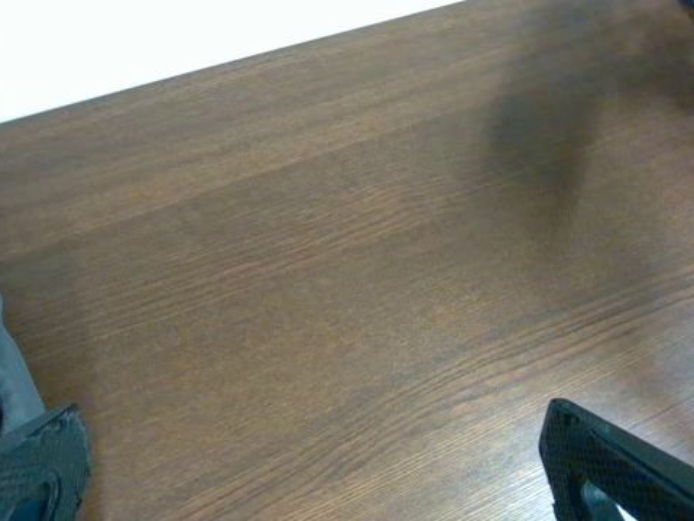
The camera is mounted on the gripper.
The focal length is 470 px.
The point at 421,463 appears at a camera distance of 370 millimeters.
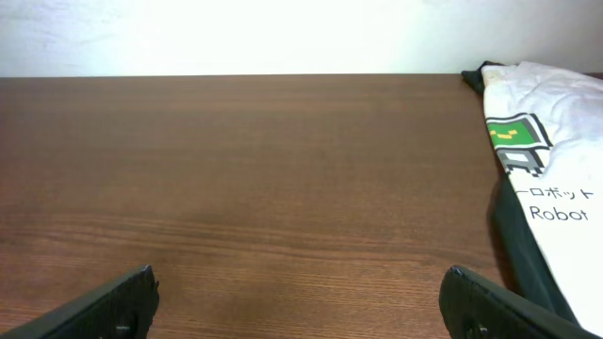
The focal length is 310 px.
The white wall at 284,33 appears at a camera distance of 561 millimeters.
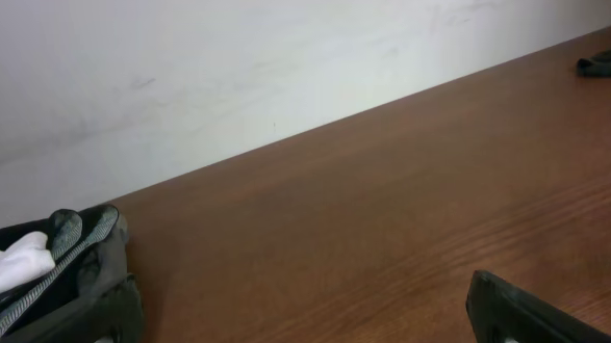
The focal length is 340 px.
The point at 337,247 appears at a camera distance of 362 millimeters.
